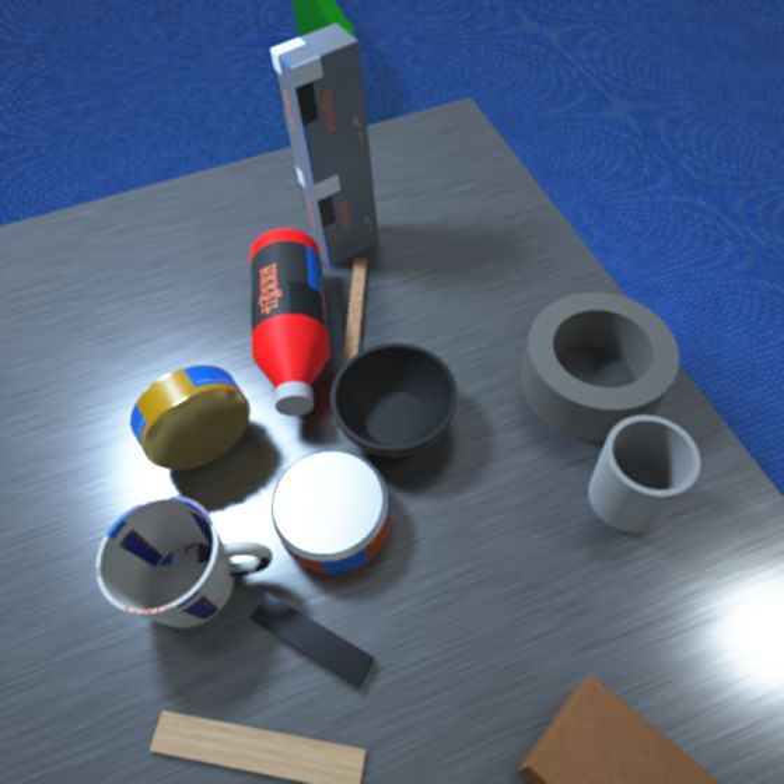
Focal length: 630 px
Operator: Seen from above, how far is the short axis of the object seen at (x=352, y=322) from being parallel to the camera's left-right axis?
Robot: 8°
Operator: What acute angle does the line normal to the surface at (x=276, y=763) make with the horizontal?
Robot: 90°
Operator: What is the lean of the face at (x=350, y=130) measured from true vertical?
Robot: 0°
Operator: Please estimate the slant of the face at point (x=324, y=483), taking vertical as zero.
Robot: 90°
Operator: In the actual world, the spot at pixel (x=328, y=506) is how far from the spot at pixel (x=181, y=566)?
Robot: 12.0 centimeters
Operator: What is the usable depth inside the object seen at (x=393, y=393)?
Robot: 3.7 centimeters
